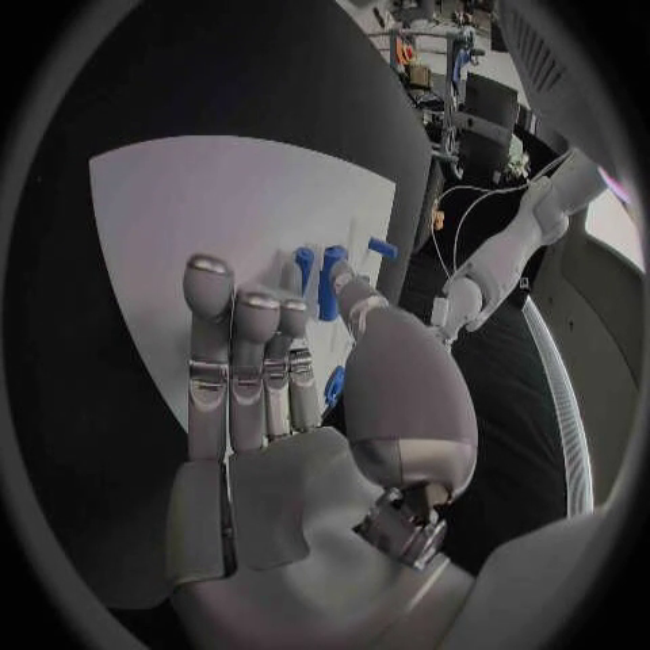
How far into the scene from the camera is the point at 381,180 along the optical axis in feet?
0.775

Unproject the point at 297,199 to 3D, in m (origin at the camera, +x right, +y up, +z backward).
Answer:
(-0.018, 0.080, -0.132)

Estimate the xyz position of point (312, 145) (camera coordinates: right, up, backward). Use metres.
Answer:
(-0.006, 0.118, -0.123)

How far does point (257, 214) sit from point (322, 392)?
0.283 m

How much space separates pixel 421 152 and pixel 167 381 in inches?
24.46

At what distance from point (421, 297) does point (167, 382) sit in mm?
1976

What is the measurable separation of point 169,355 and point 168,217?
2.67 inches

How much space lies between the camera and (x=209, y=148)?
7.0 cm

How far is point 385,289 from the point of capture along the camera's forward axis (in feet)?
1.584

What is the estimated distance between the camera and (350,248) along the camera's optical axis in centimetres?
22.3

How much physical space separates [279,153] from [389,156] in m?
0.226

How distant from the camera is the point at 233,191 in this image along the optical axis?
92mm

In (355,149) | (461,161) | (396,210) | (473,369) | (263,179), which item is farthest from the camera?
(473,369)

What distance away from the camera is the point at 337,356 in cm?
33.4

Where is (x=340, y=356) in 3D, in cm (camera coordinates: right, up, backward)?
(4.0, -4.9, -34.3)

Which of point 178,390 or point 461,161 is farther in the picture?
point 461,161

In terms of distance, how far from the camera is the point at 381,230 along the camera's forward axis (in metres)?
0.291

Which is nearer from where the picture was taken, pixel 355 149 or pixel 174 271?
pixel 174 271

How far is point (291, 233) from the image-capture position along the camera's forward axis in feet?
0.463

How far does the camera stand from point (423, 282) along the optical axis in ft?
6.146

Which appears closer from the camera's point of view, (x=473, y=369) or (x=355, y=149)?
(x=355, y=149)

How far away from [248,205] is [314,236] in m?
0.073

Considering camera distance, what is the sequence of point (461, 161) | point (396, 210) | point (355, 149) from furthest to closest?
1. point (461, 161)
2. point (396, 210)
3. point (355, 149)
